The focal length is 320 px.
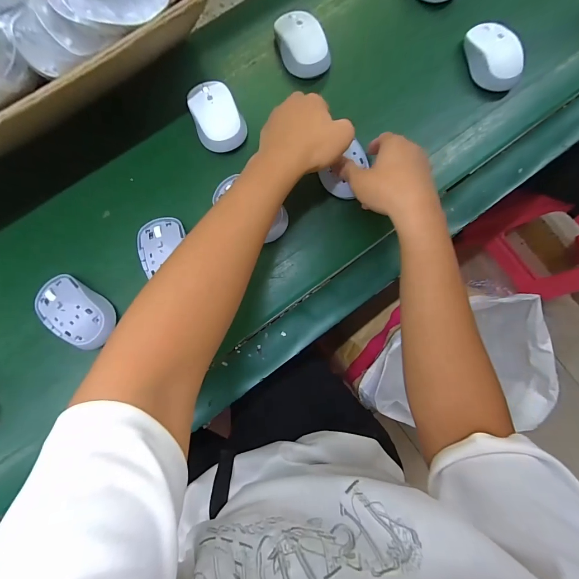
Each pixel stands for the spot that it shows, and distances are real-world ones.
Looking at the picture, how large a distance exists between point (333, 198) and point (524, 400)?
1.899ft

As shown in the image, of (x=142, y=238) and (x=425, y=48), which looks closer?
(x=142, y=238)

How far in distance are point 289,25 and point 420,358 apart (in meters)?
0.452

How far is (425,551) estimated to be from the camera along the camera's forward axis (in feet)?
0.761

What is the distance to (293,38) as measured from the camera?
421 mm

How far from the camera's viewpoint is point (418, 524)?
0.242 m

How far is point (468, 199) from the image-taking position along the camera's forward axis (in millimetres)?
426

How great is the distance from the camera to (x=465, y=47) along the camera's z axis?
446mm

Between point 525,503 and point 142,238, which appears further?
point 142,238

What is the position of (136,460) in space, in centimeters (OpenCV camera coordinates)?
(-8.7, 9.7, 18.3)

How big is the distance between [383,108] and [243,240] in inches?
12.70

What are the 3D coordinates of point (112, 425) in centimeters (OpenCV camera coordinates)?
(-10.6, 8.1, 19.2)

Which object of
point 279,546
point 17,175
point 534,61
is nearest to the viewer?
point 279,546

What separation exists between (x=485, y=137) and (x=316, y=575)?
527mm

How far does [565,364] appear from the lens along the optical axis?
1.151 meters

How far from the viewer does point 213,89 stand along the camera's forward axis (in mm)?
416

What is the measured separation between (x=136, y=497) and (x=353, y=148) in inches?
16.07

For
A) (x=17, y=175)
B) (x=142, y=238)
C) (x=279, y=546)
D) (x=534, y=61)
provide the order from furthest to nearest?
(x=17, y=175) → (x=534, y=61) → (x=142, y=238) → (x=279, y=546)

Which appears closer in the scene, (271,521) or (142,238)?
(271,521)

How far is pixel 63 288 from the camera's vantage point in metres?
0.385

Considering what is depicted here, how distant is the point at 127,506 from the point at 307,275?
0.309 metres

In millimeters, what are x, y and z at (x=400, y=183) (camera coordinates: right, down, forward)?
(108, -102, 311)

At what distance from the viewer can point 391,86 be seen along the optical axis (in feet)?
1.485
